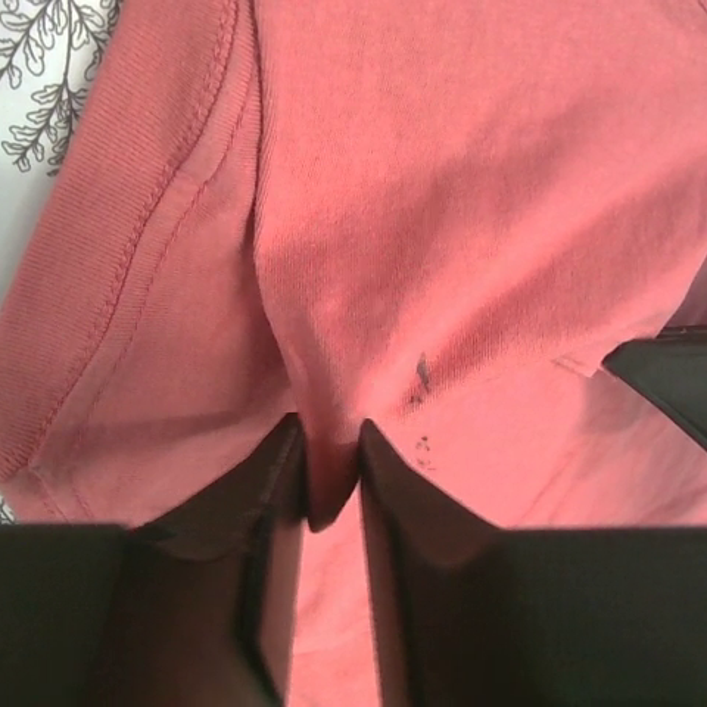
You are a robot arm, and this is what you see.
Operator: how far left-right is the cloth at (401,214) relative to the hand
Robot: right 2 centimeters
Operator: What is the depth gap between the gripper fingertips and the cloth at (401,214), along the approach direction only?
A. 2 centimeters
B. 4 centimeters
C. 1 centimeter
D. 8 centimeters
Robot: B
